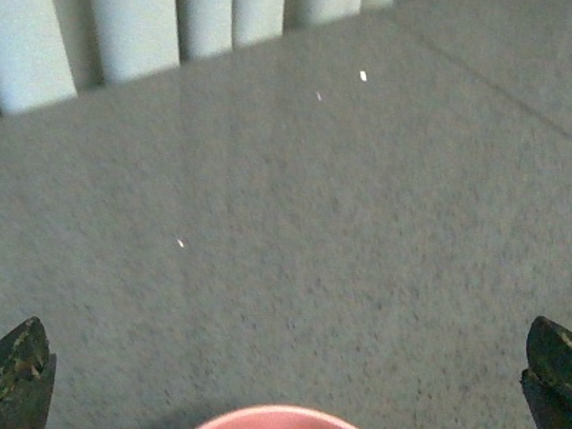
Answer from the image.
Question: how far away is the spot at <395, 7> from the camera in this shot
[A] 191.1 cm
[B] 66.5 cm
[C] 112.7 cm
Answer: [B] 66.5 cm

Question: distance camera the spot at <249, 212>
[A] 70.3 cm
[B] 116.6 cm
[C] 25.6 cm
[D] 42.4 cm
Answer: [D] 42.4 cm

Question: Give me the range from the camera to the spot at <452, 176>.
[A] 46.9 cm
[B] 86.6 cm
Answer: [A] 46.9 cm

